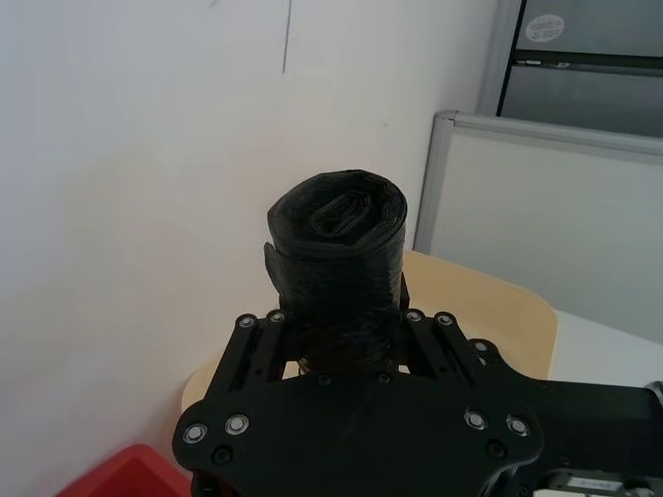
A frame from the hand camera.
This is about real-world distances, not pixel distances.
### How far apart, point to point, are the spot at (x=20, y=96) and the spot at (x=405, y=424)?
7.9 in.

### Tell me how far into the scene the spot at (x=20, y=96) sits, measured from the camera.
6.8 in.

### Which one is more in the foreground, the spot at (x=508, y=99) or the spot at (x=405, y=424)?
The spot at (x=405, y=424).

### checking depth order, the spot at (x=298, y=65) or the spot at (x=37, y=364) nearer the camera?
The spot at (x=37, y=364).

